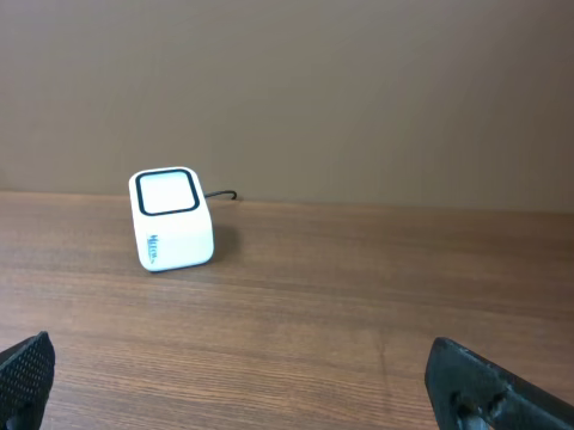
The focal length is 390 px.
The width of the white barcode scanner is 0.09 m.
